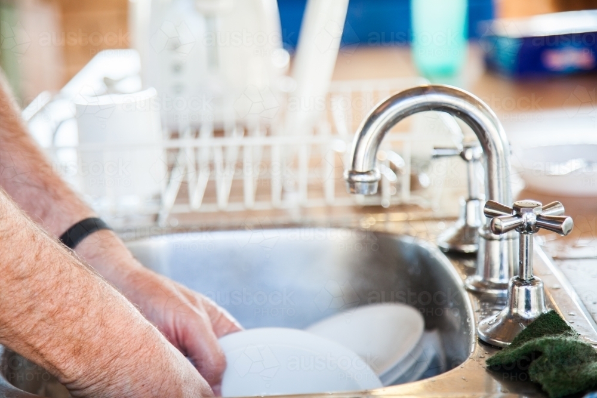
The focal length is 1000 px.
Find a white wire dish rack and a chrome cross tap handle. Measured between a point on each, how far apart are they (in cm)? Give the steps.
White wire dish rack: at (254, 163), depth ≈ 103.8 cm
Chrome cross tap handle: at (525, 279), depth ≈ 66.0 cm
Gap across the image ≈ 21.6 cm
Depth gap = 103.8 - 66.0 = 37.8 cm
Distance = √(gap across the image² + depth gap²) = √(21.6² + 37.8²) = 43.5 cm
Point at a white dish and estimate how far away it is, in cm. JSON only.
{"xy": [377, 335], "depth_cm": 82.1}
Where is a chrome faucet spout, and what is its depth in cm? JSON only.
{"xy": [493, 165], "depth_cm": 71.4}
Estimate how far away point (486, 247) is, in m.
0.731
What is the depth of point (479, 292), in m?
0.742
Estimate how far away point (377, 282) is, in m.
0.874
